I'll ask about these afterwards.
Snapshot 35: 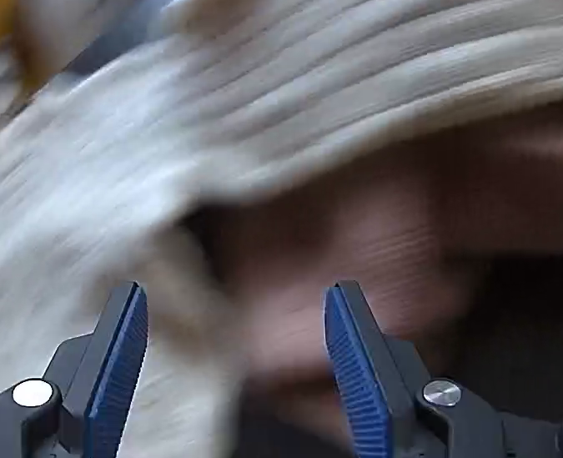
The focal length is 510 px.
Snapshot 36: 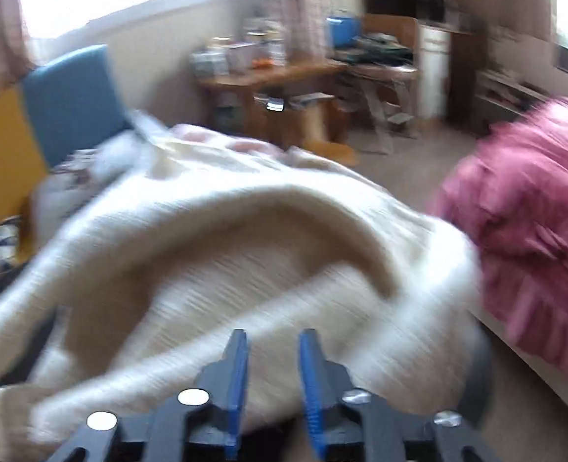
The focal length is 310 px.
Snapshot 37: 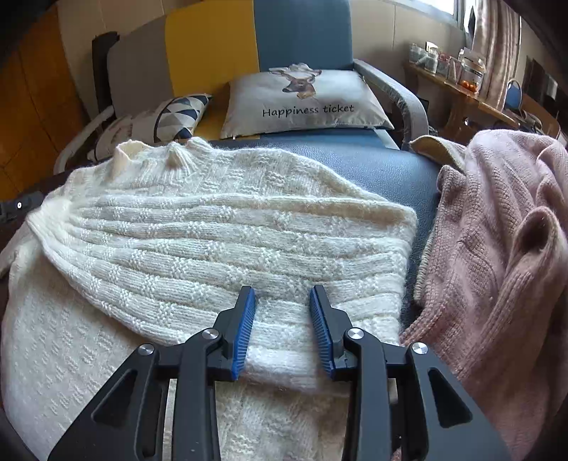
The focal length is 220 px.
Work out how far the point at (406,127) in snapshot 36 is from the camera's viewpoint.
Measured from the camera, the point at (406,127) in snapshot 36 is 163.1cm away.
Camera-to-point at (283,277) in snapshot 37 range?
The picture puts the point at (283,277) in snapshot 37 at a depth of 13.0cm.
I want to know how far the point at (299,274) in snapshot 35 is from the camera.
In camera coordinates, the point at (299,274) in snapshot 35 has a depth of 25.8cm.
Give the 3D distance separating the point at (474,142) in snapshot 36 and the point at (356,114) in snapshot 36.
As the crow flies, the point at (474,142) in snapshot 36 to the point at (356,114) in snapshot 36 is 80.9cm.
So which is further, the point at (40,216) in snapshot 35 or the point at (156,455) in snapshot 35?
Ranking the point at (40,216) in snapshot 35 and the point at (156,455) in snapshot 35 by depth, the farther comes out as the point at (40,216) in snapshot 35.
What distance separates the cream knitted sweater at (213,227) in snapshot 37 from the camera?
From the lens, the cream knitted sweater at (213,227) in snapshot 37 is about 15.5cm away.
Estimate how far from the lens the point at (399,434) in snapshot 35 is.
The point at (399,434) in snapshot 35 appears at a camera distance of 7.8cm.
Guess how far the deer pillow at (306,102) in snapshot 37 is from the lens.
Relative to the camera, the deer pillow at (306,102) in snapshot 37 sits at a depth of 56.3cm.
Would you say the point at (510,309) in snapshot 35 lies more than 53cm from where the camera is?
no
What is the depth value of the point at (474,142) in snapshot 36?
The camera sees the point at (474,142) in snapshot 36 at a depth of 162.6cm.
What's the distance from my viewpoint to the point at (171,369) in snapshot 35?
In camera coordinates, the point at (171,369) in snapshot 35 has a depth of 28.7cm.
